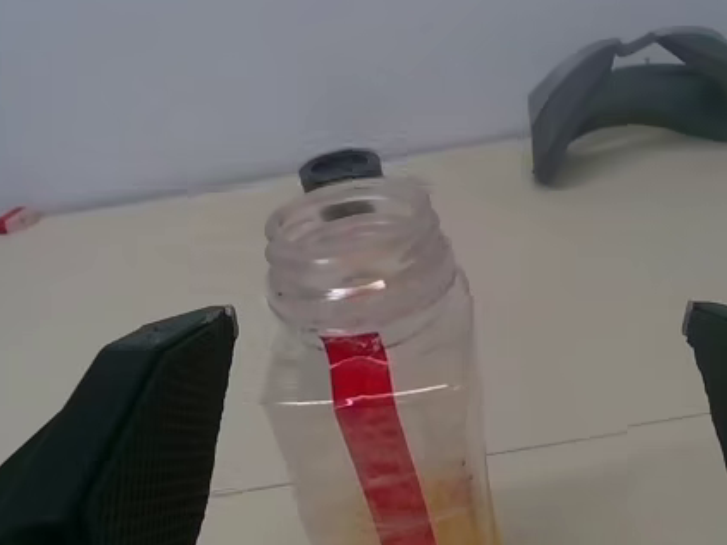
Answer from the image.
[request] what is distance of the surface at [363, 152] to the camera
A. 0.273 meters B. 0.542 meters
[reply] B
[request] what is distance of the surface at [268, 193] to the camera
A. 0.591 meters B. 0.213 meters C. 0.355 meters
[reply] A
[request] what is distance of the surface at [167, 368] to the camera
A. 0.143 meters B. 0.077 meters
[reply] B
[request] what is distance of the surface at [683, 76] to the camera
A. 0.176 meters B. 0.492 meters C. 0.105 meters D. 0.294 meters
[reply] B
[request] what is distance of the surface at [172, 434] to the camera
A. 0.076 meters B. 0.042 meters C. 0.138 meters
[reply] A
[request] what is distance of the surface at [604, 160] to the camera
A. 0.358 meters B. 0.511 meters
[reply] B
[request] Check whether the distance from the camera to the surface at [561, 492] is below 0.1 meters.
A. No B. Yes
[reply] A
